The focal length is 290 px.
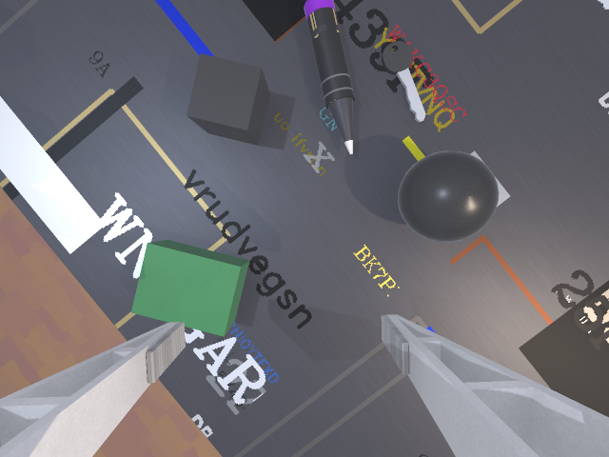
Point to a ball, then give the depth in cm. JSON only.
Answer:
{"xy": [448, 196], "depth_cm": 14.2}

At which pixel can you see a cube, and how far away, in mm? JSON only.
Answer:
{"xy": [229, 99], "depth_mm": 157}

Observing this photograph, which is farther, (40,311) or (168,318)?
(40,311)

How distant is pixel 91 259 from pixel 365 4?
0.245m

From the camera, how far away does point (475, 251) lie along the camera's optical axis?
191 millimetres

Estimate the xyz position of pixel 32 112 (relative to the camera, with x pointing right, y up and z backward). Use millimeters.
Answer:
(-180, 76, -194)

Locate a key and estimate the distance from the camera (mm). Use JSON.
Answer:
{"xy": [402, 69], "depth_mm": 184}

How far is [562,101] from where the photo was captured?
0.186m

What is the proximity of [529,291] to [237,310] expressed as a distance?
7.56 inches

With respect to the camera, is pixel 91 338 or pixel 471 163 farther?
pixel 91 338

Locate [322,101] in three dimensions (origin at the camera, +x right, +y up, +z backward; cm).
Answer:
(1.1, 8.2, -19.0)

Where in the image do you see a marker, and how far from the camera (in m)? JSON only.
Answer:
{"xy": [331, 65], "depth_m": 0.171}

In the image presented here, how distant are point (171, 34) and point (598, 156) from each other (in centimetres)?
28.5

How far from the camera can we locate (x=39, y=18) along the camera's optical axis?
0.629 feet

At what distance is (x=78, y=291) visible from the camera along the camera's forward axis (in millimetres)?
1049

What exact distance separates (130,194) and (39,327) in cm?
126.2

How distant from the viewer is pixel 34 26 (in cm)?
19.2

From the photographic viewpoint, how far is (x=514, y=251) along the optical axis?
191 mm

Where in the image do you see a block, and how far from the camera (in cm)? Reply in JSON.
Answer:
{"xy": [189, 286], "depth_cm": 17.1}

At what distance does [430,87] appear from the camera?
7.39 inches

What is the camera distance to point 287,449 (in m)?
0.199

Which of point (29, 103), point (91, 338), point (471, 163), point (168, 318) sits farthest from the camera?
point (91, 338)
